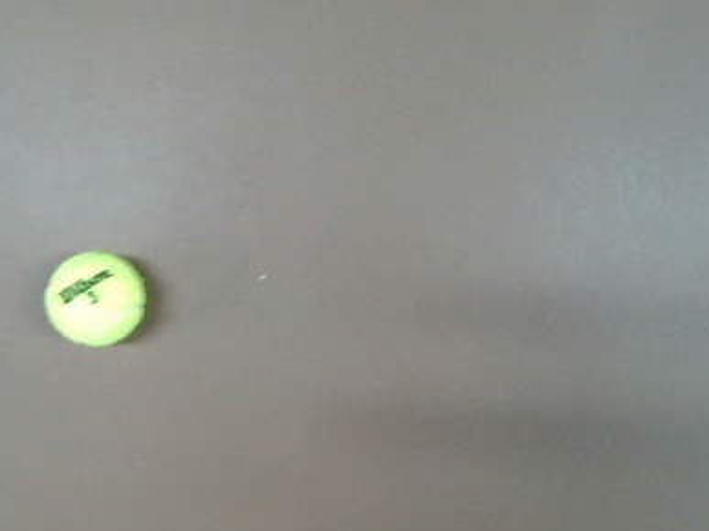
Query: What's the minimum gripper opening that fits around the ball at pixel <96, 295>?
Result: 71 mm
